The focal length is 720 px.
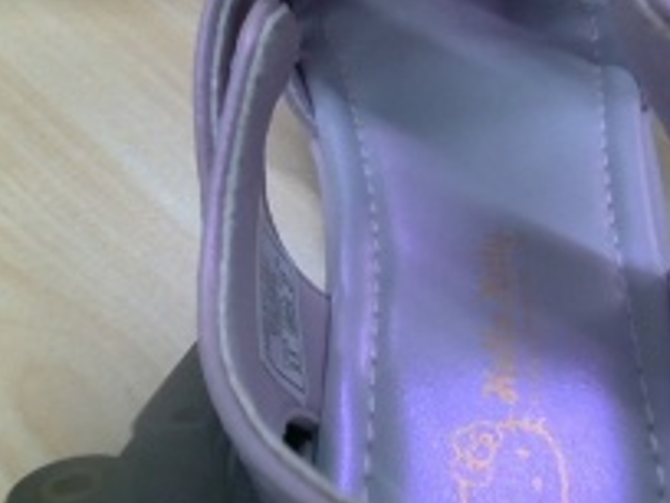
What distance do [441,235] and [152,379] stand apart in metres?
0.051

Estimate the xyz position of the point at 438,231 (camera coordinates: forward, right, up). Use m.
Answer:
(0.103, 0.015, 0.003)

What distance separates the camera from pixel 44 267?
13.2cm

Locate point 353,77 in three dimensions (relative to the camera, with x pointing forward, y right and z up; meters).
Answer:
(0.121, 0.004, 0.029)

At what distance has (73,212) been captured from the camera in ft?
0.456

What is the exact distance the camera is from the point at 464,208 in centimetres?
10.4

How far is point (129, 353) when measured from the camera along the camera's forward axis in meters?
0.120

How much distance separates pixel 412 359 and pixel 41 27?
126 millimetres

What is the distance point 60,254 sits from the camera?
133 mm

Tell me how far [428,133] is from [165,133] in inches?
2.35

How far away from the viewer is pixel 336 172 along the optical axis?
11.4 cm

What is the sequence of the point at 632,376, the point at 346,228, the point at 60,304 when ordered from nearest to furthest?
the point at 632,376
the point at 346,228
the point at 60,304

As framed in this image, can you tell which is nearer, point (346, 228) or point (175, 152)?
point (346, 228)

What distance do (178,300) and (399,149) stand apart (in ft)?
0.149

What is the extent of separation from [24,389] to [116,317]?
0.018 m

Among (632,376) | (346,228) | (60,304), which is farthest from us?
(60,304)

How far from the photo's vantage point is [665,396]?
0.083 meters

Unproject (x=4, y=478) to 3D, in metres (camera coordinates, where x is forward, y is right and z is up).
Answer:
(0.110, -0.048, -0.034)

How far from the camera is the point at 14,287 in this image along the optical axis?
130 mm

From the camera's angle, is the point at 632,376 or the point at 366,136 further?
the point at 366,136

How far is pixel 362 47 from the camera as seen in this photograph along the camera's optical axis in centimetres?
12.1

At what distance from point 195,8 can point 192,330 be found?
8.4 centimetres
